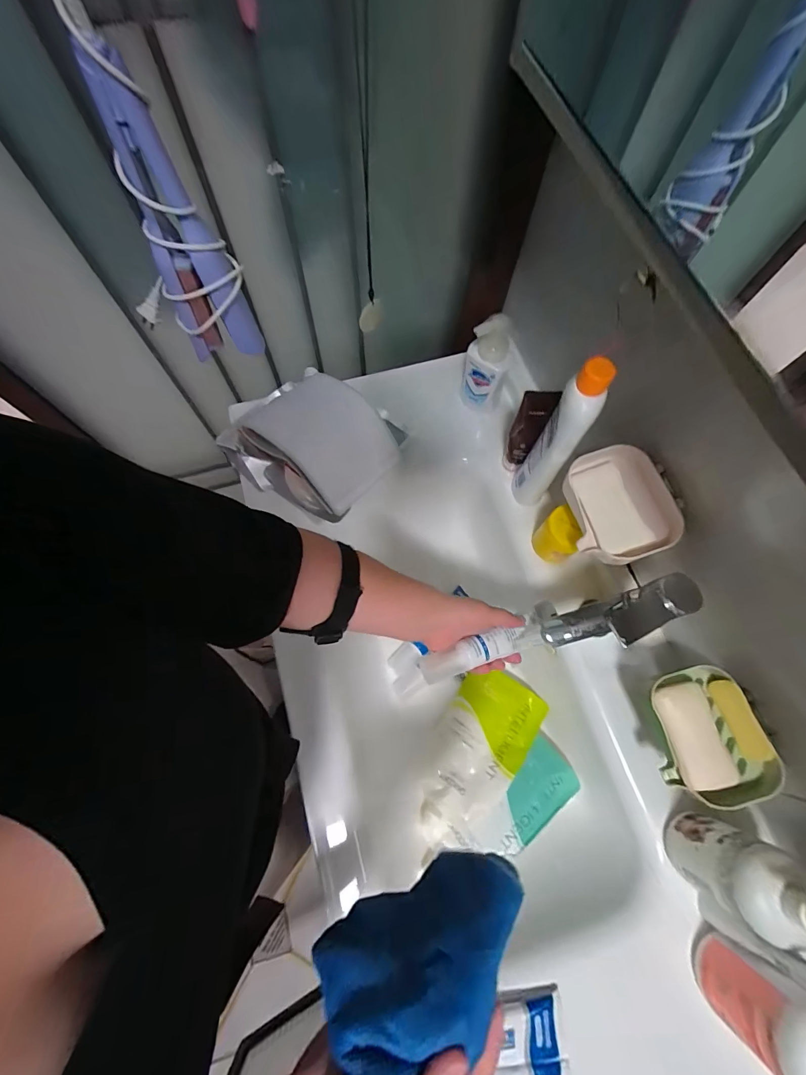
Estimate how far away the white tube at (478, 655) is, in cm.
46.4
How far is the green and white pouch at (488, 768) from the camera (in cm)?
58.6
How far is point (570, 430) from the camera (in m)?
0.47
